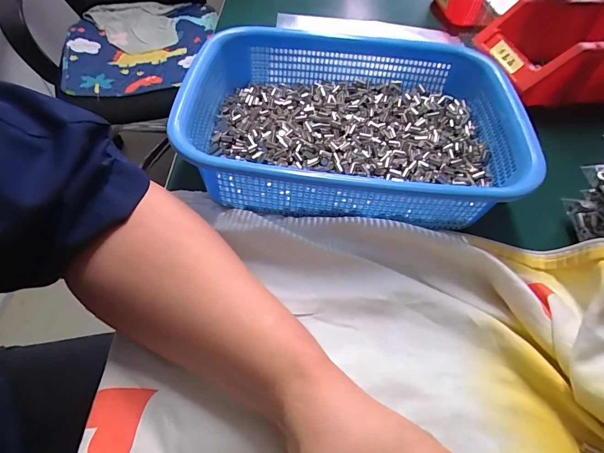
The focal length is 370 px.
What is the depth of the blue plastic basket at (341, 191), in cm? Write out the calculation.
Endpoints: (169, 115), (542, 151)
Physical size ≈ 33.0 cm
Size in the image = sqrt((542 - 169)^2 + (151 - 115)^2) = 375 px
Depth = focal length * physical size / size in the image = 370 * 33.0 / 375 = 32.6 cm
